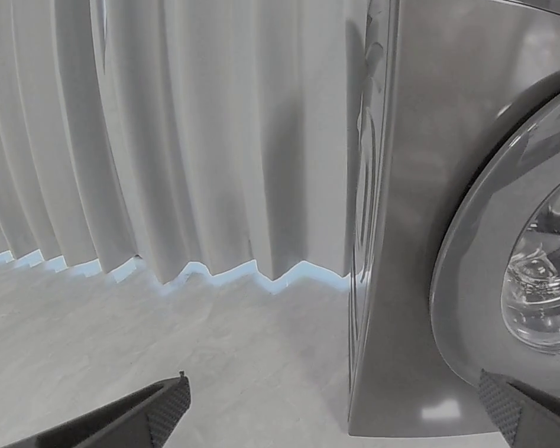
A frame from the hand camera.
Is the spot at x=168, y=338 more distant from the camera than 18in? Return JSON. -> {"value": true}
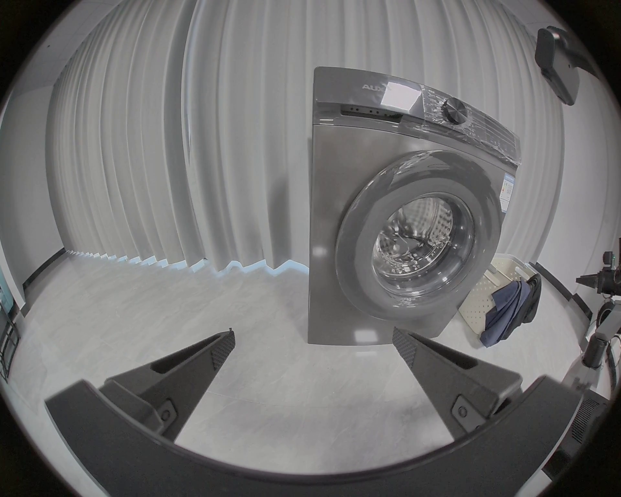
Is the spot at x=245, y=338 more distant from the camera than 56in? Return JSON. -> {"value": false}
